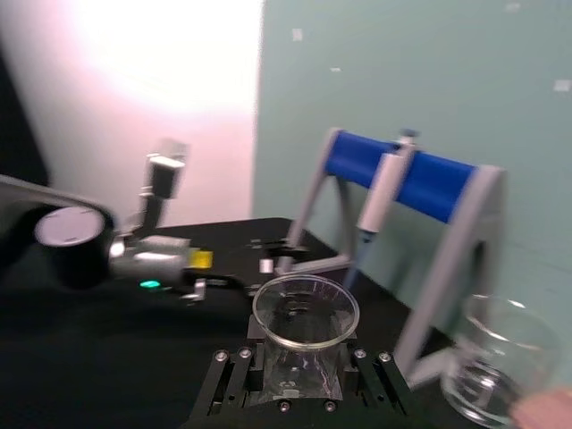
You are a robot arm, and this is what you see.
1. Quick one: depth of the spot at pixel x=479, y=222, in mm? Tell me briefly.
Measured from the camera, the spot at pixel x=479, y=222 is 370mm away.
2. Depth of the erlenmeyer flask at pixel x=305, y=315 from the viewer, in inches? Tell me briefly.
Along the camera's viewing axis, the erlenmeyer flask at pixel x=305, y=315 is 7in out.
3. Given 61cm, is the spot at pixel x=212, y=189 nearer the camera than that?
No
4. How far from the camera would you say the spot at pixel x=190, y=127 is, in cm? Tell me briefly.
Looking through the camera, the spot at pixel x=190, y=127 is about 103cm away.
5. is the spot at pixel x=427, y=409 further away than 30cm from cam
Yes
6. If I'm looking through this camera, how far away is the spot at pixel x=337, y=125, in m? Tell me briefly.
Seen from the camera, the spot at pixel x=337, y=125 lies at a depth of 0.74m.
